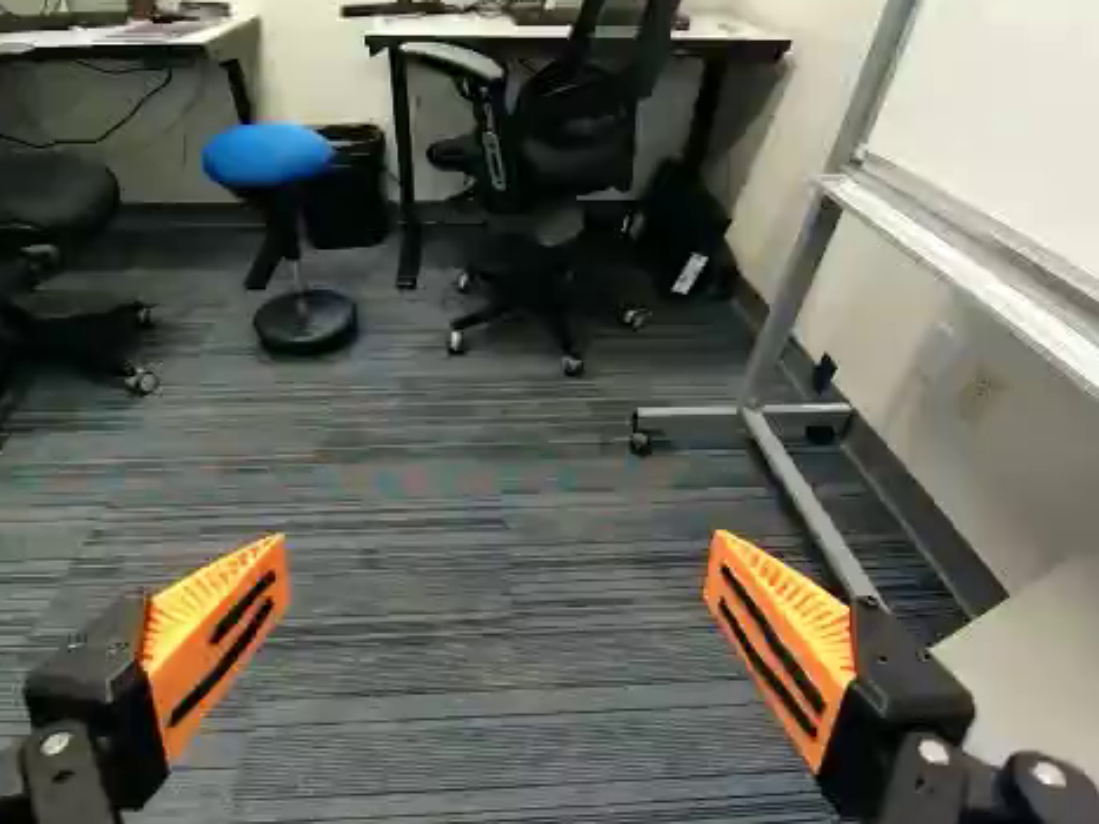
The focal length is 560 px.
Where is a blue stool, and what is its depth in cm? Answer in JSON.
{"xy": [262, 161], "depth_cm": 133.0}
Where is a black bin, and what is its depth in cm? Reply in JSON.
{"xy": [347, 210], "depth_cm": 221.3}
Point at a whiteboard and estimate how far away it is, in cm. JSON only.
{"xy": [1046, 109], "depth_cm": 64.7}
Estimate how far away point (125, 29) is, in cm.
166.7
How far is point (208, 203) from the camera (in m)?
2.422
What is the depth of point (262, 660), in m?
1.016
